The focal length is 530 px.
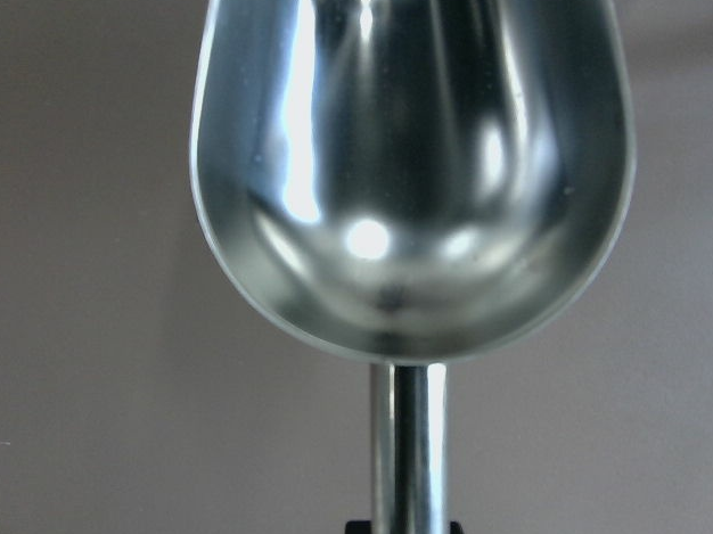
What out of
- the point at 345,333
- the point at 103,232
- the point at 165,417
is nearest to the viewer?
the point at 345,333

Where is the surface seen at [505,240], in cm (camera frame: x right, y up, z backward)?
(3.6, 0.6, -12.8)

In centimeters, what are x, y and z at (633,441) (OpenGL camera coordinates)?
(19.7, -12.4, -37.3)

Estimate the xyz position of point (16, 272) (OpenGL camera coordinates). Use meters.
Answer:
(-0.206, -0.003, -0.319)

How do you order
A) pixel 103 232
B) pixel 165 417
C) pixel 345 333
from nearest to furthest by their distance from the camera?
1. pixel 345 333
2. pixel 103 232
3. pixel 165 417

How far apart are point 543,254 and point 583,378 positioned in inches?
10.53

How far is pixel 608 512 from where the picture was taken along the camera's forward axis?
0.39 m

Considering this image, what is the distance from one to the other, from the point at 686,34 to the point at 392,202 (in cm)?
28.9

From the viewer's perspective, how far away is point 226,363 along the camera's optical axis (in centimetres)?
34.1

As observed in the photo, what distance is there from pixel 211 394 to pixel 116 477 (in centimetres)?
8.9

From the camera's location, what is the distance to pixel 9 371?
0.33 m

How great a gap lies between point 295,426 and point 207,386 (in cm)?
6.4

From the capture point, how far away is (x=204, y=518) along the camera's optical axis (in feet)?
1.20

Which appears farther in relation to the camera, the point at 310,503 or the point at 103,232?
the point at 310,503

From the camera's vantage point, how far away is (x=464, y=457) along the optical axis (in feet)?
1.21

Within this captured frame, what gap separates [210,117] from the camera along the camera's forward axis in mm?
131

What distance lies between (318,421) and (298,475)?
42mm

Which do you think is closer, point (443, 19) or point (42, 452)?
point (443, 19)

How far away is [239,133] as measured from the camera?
13.1cm

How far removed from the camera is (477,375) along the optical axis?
354 millimetres

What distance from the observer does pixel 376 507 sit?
11.3 centimetres

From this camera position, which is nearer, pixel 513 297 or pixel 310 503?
pixel 513 297

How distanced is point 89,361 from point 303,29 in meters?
0.28
